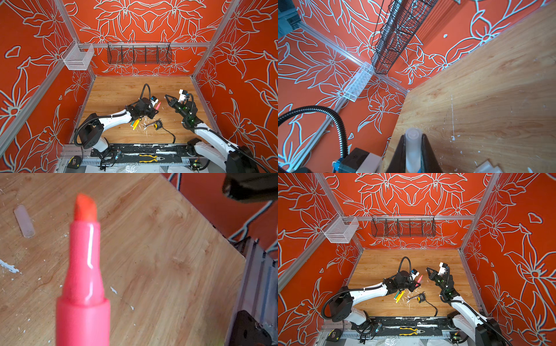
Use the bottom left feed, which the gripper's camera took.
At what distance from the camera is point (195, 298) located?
1.281 feet

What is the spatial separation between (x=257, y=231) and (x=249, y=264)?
0.304ft

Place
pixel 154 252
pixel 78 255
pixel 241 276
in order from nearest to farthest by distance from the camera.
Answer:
pixel 78 255, pixel 154 252, pixel 241 276

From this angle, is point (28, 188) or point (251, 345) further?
point (251, 345)

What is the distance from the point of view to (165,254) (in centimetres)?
39.6

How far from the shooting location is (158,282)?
357mm

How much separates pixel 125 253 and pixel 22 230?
0.153 m

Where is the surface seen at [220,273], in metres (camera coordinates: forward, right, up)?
(0.463, 0.137, -0.026)

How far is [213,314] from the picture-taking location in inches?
15.68

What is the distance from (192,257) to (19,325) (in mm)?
318

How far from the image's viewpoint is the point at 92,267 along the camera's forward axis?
56 millimetres

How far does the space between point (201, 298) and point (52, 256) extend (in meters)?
0.250

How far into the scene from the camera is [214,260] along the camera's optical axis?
18.51 inches

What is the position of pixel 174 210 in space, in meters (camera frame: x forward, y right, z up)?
(0.471, 0.059, 0.085)

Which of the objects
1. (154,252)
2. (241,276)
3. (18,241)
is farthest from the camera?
(241,276)

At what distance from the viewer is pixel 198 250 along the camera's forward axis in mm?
456

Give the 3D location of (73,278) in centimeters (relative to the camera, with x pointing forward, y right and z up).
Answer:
(5.5, -1.7, -0.5)

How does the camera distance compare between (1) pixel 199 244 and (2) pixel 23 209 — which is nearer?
(2) pixel 23 209

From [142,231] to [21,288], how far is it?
0.225 m

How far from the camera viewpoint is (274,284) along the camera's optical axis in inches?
22.10

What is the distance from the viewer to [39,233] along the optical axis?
267mm

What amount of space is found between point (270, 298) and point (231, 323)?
0.151m

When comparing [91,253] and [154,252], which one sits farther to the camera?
[154,252]
